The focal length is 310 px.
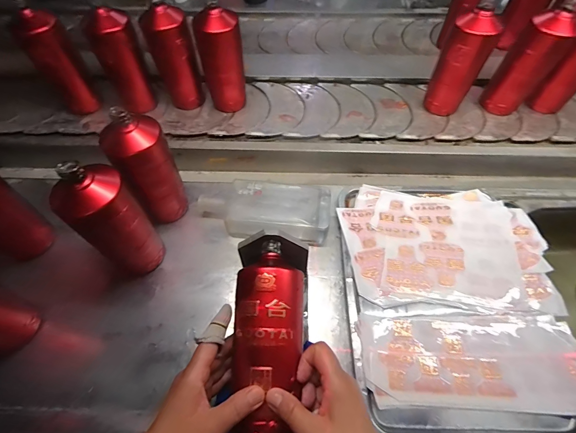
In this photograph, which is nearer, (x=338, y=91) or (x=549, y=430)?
(x=549, y=430)

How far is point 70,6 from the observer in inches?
36.61

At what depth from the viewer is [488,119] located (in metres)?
0.651

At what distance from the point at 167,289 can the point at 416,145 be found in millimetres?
520

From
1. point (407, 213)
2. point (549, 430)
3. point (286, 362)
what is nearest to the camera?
point (286, 362)

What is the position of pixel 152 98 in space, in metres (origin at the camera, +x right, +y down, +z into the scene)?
(-0.299, -0.261, 0.676)

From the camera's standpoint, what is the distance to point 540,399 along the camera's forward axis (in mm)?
403

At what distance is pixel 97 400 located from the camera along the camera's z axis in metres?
0.402

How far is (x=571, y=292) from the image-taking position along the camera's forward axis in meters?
0.601

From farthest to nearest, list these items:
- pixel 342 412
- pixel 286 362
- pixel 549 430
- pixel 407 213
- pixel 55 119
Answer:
pixel 55 119, pixel 407 213, pixel 549 430, pixel 286 362, pixel 342 412

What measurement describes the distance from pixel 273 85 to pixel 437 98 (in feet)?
1.154

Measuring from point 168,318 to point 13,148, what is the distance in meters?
0.451

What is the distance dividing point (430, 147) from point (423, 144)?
26 mm

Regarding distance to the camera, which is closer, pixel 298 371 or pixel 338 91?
pixel 298 371

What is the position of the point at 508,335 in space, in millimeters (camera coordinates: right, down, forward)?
(308, 166, 442)

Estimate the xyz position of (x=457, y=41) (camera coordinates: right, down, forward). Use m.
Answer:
(0.299, -0.310, 0.545)

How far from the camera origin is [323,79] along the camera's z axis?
2.385 feet

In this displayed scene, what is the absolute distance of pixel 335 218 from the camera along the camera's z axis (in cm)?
54.7

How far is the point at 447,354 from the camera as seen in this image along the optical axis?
0.434 m

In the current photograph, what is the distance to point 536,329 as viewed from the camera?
0.438 metres

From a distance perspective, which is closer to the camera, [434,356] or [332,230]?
[434,356]

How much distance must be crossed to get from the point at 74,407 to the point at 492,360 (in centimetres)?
54.8

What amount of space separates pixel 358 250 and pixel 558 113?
0.551 m
